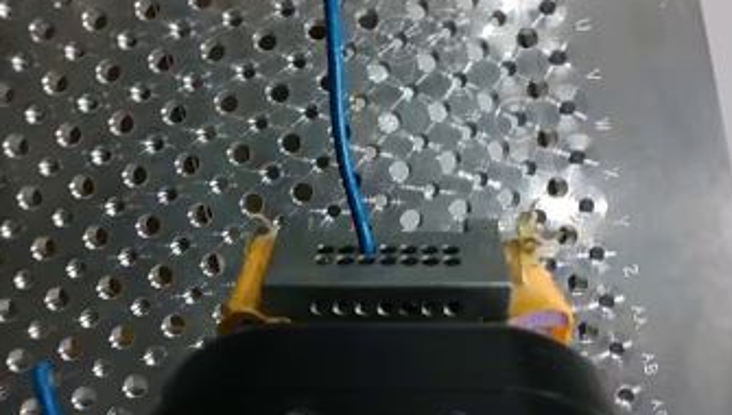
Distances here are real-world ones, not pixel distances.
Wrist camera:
1. The spot at pixel (x=626, y=254) is how far from the spot at pixel (x=508, y=25)?
Around 10.3 cm.
2. The spot at pixel (x=293, y=140) is how far from the spot at pixel (x=706, y=206)?
Around 16.8 cm.
3. The spot at pixel (x=68, y=173) is how far from the spot at pixel (x=164, y=197)?
Around 3.6 cm.
4. Find the distance between the spot at pixel (x=68, y=173) and the camera.
Around 25.2 cm.
5. does the spot at pixel (x=164, y=197) exceed 10 cm in distance from the camera
Yes.
